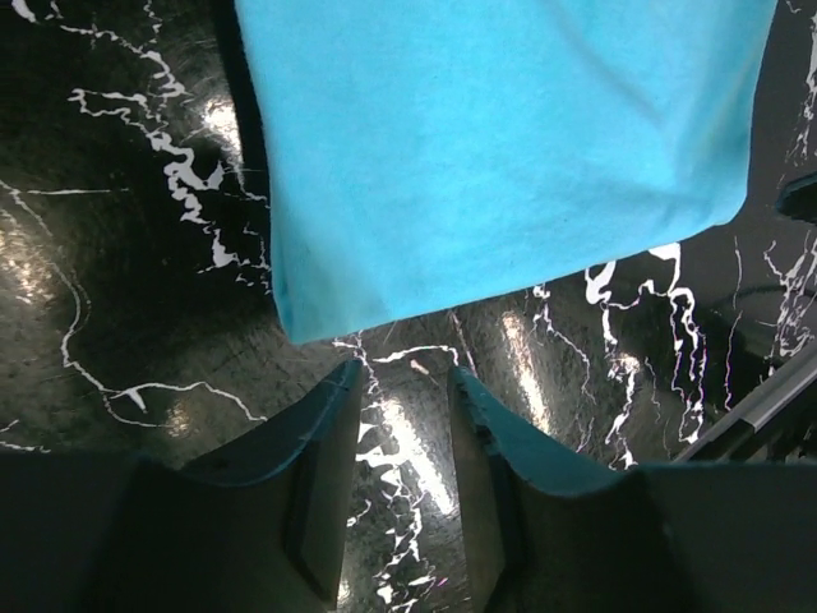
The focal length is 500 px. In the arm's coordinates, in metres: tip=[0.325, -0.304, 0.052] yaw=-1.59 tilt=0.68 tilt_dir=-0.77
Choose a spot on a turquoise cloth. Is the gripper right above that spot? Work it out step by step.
Turquoise cloth: pixel (469, 150)
Going straight down, the gripper lands at: (351, 326)
Offset right in the picture ~ 0.038 m
Offset up in the picture ~ 0.062 m
Picture right, in the arm's axes = (cos(yaw), sin(yaw)) = (cos(-1.59), sin(-1.59)) = (-0.019, -1.000)
Picture up, in the arm's axes = (-sin(yaw), cos(yaw)) = (1.000, -0.019)
Move = offset right * picture right + offset up * picture up = 0.038 * (-0.019, -1.000) + 0.062 * (1.000, -0.019) = (0.061, -0.039) m
New position = tip + move = (0.325, -0.304) + (0.061, -0.039) = (0.386, -0.343) m
Length of the move = sqrt(0.061**2 + (-0.039)**2) = 0.072 m
Lined up (within 0.02 m)? 0.072 >= 0.02, so no
